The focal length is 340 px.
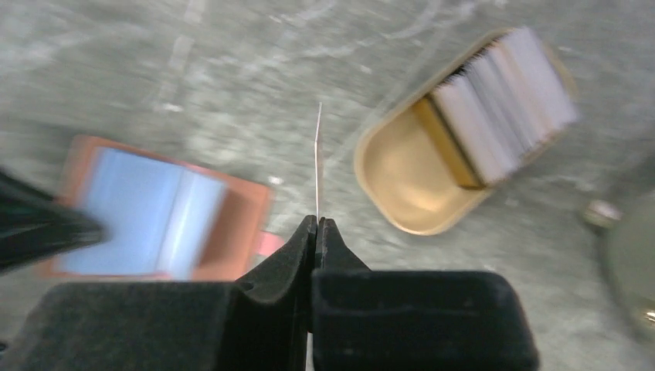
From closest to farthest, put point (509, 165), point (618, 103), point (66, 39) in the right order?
1. point (509, 165)
2. point (66, 39)
3. point (618, 103)

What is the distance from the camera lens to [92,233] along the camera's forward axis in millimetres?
239

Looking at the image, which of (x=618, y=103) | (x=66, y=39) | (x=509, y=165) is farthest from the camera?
(x=618, y=103)

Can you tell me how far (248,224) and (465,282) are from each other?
0.962ft

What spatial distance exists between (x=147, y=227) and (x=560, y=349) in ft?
1.331

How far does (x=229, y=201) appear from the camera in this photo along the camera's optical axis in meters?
0.308

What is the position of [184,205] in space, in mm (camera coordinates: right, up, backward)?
(-123, -18, -275)

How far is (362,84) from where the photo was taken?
12.16 inches

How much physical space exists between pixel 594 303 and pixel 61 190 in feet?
1.720

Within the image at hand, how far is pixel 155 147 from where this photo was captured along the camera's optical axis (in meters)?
0.302

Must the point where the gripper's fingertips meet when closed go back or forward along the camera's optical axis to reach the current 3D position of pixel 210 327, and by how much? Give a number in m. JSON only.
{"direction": "back", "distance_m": 0.118}

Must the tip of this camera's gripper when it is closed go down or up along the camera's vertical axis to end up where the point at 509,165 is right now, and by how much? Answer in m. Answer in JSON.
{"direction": "up", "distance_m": 0.033}

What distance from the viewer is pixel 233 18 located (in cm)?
29.9

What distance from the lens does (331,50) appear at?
0.305 m

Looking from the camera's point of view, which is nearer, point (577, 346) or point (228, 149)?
point (228, 149)

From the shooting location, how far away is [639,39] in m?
0.321

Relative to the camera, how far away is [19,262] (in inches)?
8.29

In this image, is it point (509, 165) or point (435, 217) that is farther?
point (435, 217)

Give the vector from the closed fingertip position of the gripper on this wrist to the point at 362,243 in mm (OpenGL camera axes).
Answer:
(33, -38, -169)

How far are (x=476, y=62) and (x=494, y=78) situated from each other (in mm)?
19

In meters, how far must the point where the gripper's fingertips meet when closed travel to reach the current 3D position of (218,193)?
0.167

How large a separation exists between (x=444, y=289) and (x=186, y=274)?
295 millimetres

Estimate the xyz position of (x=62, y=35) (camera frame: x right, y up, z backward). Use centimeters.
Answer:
(-23.8, 13.1, -29.2)

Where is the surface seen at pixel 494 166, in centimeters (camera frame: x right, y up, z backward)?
(12.5, 1.3, -25.8)

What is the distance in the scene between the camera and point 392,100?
311 mm

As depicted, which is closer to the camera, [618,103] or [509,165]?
[509,165]

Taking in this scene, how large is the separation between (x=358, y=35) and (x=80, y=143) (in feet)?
0.882
